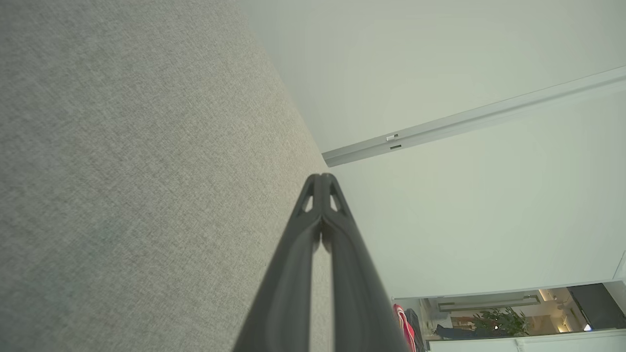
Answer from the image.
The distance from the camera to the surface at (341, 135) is 29.9 inches.
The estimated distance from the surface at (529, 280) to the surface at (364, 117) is 42.3 inches.
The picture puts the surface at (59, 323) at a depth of 4.0 inches.
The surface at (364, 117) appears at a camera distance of 28.0 inches.
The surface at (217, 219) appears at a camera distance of 7.5 inches.
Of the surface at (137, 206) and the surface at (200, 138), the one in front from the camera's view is the surface at (137, 206).
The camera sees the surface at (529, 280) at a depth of 39.5 inches.
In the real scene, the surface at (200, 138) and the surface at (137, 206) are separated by 2.8 inches, point to point.
